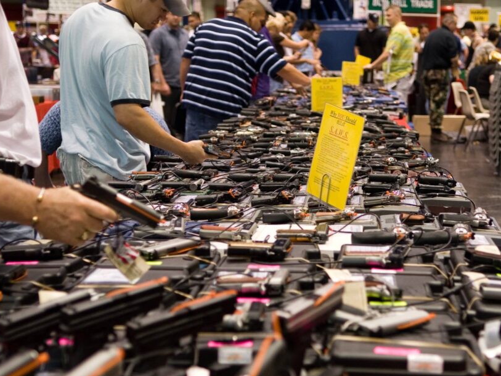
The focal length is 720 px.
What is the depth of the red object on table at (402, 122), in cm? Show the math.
Opposite edges: (391, 116), (411, 129)
Real size: about 19.5 cm
Size in pixels = sqrt((411 - 391)^2 + (129 - 116)^2) = 24 px
Depth = focal length * real size / size in pixels = 720 * 19.5 / 24 = 585.0 cm
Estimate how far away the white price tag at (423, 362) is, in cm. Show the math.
Opposite edges: (407, 362), (443, 364)
Real size: about 6.7 cm
Size in pixels = sqrt((443 - 407)^2 + (364 - 362)^2) = 36 px
Depth = focal length * real size / size in pixels = 720 * 6.7 / 36 = 134.0 cm
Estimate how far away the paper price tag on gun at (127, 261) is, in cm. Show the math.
Opposite edges: (106, 244), (139, 279)
Real size: about 11.5 cm
Size in pixels = sqrt((139 - 106)^2 + (279 - 244)^2) = 48 px
Depth = focal length * real size / size in pixels = 720 * 11.5 / 48 = 172.5 cm
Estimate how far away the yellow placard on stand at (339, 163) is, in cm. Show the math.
Opposite edges: (345, 109), (324, 202)
Real size: about 33.9 cm
Size in pixels = sqrt((345 - 324)^2 + (202 - 109)^2) = 95 px
Depth = focal length * real size / size in pixels = 720 * 33.9 / 95 = 256.9 cm
